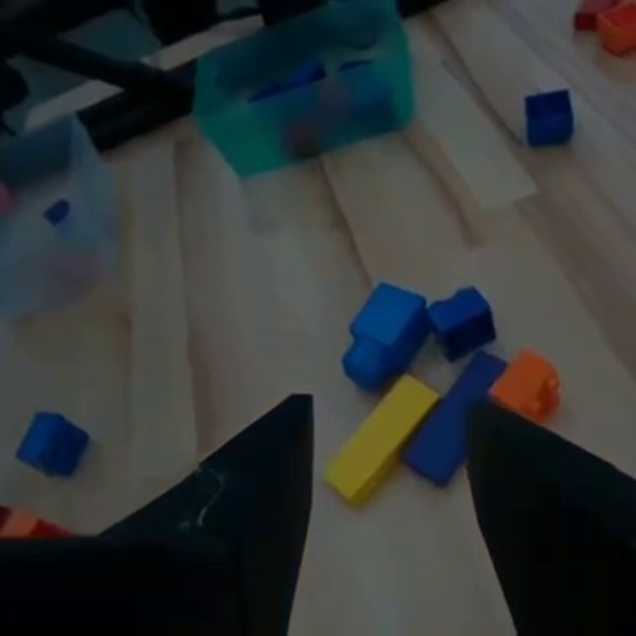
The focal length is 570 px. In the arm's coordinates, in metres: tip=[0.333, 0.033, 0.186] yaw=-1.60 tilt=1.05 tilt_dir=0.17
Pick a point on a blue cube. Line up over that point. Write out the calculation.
Blue cube: at (55, 442)
Going straight down, the gripper lands at: (507, 616)
Gap right in the picture ≈ -0.259 m
Gap up in the picture ≈ 0.110 m
Picture right, in the arm's axes = (cos(yaw), sin(yaw)) = (cos(-1.60), sin(-1.60)) = (-0.029, -1.000)
Picture up, in the arm's axes = (-sin(yaw), cos(yaw)) = (1.000, -0.029)
Move = gap right × picture right + gap up × picture up = -0.259 × (-0.029, -1.000) + 0.110 × (1.000, -0.029) = (0.118, 0.256) m
New position = tip + move = (0.333, 0.033) + (0.118, 0.256) = (0.451, 0.289) m
Distance to move = √(0.118² + 0.256²) = 0.282 m
Lined up to begin with (within 0.02 m)? 0.282 ≥ 0.02, so no
